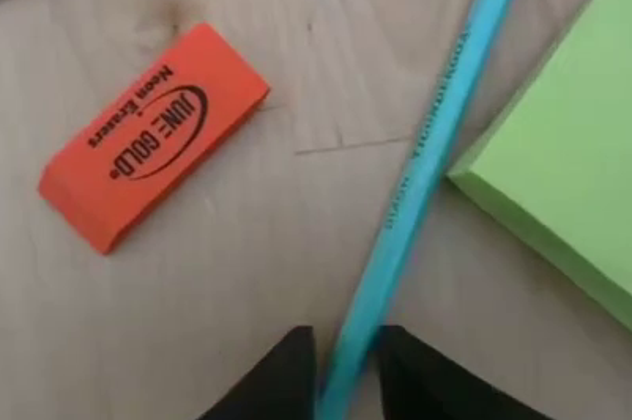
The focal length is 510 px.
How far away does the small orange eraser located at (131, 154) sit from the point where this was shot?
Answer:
about 9.7 cm
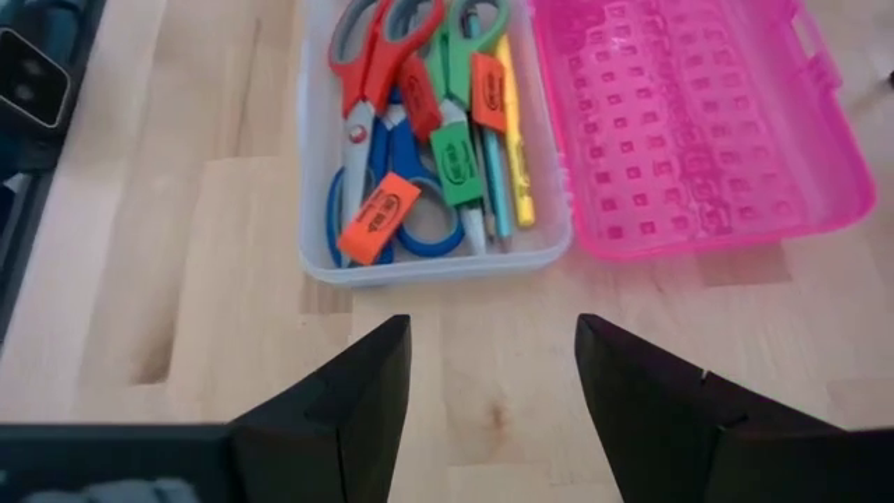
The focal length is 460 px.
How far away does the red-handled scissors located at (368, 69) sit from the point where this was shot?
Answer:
about 27.1 cm
